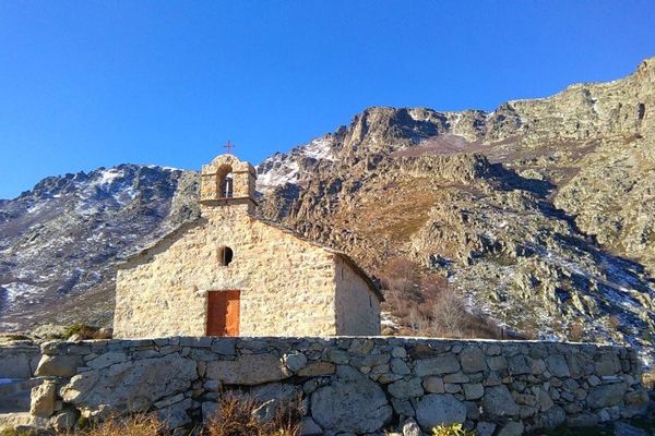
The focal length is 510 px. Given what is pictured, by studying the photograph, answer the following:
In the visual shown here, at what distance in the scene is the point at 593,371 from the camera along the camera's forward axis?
33.0ft

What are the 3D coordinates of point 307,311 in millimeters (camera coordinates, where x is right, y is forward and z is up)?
(-572, 14398, -2644)

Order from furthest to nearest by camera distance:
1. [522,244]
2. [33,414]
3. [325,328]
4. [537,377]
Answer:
[522,244] > [325,328] > [537,377] > [33,414]

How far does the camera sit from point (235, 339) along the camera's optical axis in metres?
7.75

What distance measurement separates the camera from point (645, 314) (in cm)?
5597

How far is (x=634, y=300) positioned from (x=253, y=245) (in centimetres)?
6012

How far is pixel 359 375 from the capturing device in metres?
7.91

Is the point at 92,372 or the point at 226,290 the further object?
the point at 226,290

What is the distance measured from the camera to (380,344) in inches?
318

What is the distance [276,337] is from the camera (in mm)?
7930

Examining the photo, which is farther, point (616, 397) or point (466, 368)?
point (616, 397)

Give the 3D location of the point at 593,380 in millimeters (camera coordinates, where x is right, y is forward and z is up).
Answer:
(5225, 9992, -3208)

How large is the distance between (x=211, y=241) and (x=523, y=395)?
1050cm

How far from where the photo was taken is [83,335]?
57.1 feet

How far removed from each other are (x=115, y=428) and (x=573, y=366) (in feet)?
26.7

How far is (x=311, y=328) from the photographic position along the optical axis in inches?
559

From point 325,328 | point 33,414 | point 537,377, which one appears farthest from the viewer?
point 325,328

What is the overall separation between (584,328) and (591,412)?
158 feet

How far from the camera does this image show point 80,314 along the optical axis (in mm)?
63031

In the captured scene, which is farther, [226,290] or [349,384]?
[226,290]

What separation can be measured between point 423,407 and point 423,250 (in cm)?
6960

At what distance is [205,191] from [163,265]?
9.05 feet

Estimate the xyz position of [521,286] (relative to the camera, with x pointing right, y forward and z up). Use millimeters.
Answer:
(23168, 60781, -8158)
